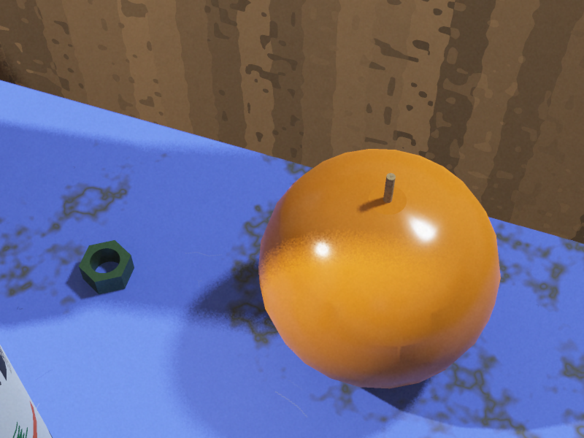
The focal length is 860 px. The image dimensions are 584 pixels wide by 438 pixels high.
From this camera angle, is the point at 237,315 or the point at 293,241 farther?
the point at 237,315

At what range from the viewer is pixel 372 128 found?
77.8cm

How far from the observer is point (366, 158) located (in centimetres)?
25.7

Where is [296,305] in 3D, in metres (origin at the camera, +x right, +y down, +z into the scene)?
(0.001, 0.025, 0.244)

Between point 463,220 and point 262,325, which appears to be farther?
point 262,325

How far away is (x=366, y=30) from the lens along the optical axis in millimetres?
692

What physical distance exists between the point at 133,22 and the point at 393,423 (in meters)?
0.590

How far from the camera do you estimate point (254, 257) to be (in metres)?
0.313

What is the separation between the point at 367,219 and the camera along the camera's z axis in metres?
0.238

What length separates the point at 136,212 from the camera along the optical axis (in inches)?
12.81

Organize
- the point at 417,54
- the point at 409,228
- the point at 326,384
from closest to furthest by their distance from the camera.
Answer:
the point at 409,228, the point at 326,384, the point at 417,54

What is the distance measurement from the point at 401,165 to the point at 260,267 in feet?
0.173

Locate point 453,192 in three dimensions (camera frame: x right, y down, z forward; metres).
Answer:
(0.047, -0.008, 0.250)

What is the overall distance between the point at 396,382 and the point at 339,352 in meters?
0.022

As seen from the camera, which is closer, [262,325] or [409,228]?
[409,228]

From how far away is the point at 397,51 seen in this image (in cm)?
69.8

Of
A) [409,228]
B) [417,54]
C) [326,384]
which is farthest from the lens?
[417,54]

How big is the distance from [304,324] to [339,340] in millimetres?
11

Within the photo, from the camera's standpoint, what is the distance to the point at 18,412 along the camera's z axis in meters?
0.190

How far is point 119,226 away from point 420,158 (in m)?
0.122

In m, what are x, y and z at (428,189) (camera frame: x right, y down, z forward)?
(0.039, -0.008, 0.246)

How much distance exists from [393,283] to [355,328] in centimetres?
1.7

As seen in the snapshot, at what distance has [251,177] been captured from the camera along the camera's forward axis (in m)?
0.336
